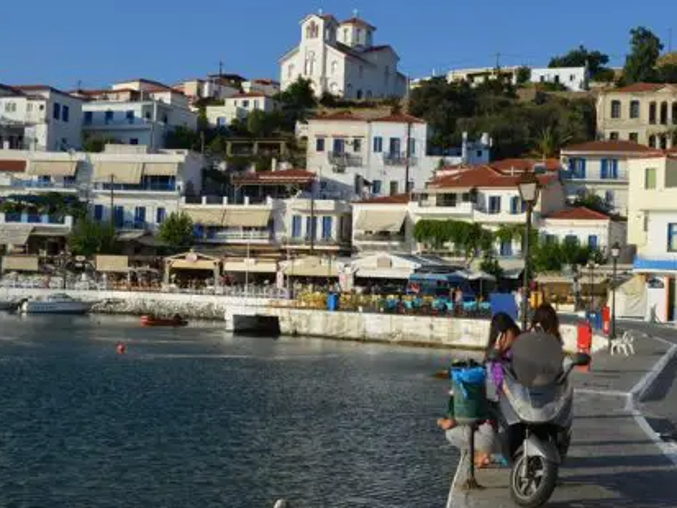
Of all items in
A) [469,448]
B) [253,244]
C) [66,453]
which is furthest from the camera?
[253,244]

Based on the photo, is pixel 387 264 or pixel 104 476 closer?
pixel 104 476

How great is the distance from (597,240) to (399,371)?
104 ft

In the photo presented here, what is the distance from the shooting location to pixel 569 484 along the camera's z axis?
430 inches

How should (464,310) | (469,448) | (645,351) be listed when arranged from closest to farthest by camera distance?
(469,448) → (645,351) → (464,310)

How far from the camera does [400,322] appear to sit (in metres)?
53.2

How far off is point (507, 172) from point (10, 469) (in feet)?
192

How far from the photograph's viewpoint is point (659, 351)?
3191 cm

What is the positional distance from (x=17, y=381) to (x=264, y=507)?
1994cm

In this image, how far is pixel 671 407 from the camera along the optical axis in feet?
61.8

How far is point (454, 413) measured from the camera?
10.9 meters

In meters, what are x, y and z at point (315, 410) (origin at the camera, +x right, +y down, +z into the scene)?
(-0.56, 3.83, 26.92)

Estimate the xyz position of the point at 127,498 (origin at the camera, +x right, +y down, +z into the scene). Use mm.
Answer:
(-3103, 3597, 16143)

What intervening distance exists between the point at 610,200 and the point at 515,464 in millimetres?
70640

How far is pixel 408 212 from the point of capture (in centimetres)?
7255

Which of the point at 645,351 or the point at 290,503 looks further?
the point at 645,351

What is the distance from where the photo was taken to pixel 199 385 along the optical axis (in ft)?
108

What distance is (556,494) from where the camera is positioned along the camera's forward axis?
34.3 ft

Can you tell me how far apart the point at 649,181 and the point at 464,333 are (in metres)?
17.5

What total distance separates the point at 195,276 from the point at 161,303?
25.7ft

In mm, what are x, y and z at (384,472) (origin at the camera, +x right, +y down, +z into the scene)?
(748, 3566, 17893)

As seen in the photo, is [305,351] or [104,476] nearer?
[104,476]

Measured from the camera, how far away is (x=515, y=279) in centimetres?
6641
